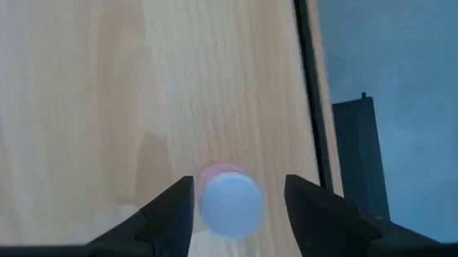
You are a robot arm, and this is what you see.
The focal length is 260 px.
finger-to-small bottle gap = 0.01 meters
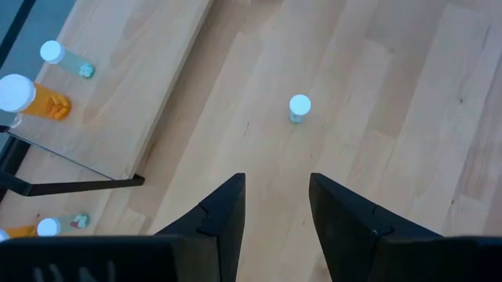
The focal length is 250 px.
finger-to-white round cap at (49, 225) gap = 0.36 meters
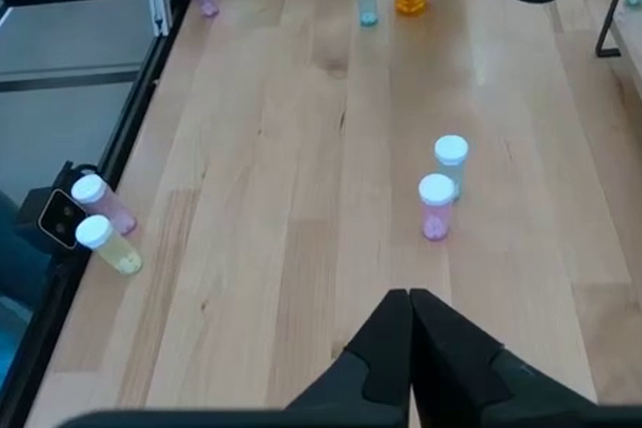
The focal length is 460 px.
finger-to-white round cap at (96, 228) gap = 0.35 meters
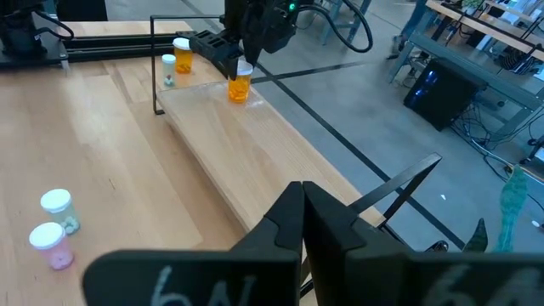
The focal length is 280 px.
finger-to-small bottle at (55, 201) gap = 0.31 meters
